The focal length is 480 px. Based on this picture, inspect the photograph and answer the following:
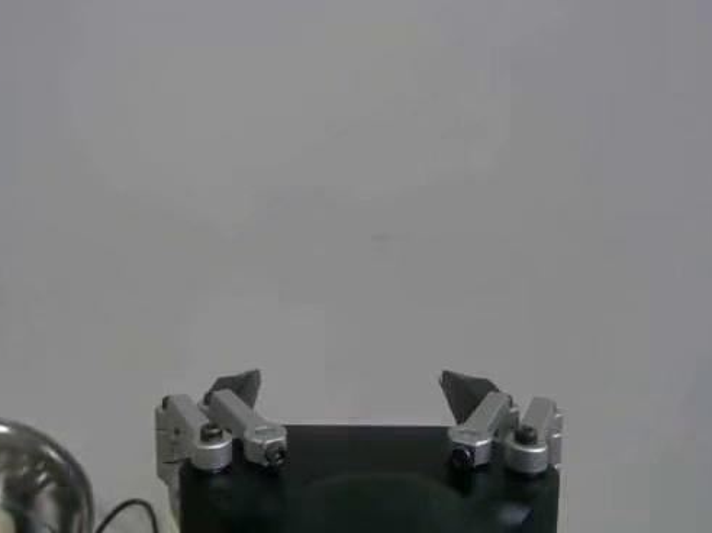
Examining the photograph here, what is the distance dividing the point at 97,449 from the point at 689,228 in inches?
27.66

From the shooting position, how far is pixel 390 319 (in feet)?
1.444

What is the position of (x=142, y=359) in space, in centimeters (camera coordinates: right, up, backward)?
(-27.1, -11.9, -58.6)

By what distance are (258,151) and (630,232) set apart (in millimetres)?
346

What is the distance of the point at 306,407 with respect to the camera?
1.579 ft

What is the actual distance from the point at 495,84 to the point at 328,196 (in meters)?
0.176

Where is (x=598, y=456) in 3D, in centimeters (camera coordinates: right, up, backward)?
(18.6, -14.7, -37.3)

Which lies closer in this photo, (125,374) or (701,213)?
(701,213)

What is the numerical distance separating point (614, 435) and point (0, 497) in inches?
19.29

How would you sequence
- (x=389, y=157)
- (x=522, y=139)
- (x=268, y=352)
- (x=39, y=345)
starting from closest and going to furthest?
1. (x=522, y=139)
2. (x=389, y=157)
3. (x=268, y=352)
4. (x=39, y=345)

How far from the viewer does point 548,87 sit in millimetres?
381

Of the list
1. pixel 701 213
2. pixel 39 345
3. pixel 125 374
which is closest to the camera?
pixel 701 213

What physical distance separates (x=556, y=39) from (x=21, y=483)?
1.831ft

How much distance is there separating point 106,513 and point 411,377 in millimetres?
477

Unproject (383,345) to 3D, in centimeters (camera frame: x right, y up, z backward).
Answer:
(2.5, -7.4, -44.4)

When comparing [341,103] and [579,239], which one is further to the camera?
[341,103]

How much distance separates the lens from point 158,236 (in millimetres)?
567

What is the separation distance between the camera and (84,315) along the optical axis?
637 millimetres

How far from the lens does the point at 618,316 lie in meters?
0.363

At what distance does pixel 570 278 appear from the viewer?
0.375 m

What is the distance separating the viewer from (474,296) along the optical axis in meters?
0.407

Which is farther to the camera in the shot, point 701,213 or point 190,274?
point 190,274

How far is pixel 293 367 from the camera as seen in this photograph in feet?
1.599
